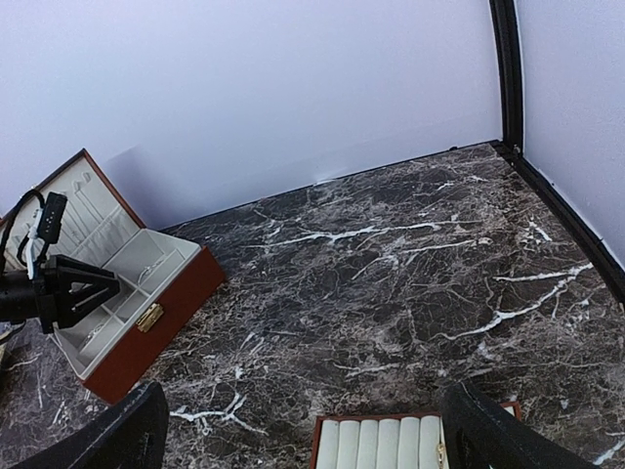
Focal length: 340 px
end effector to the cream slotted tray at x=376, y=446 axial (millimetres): 58
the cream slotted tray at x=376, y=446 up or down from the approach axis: down
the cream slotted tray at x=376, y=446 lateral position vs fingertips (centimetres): 5.2 to the right
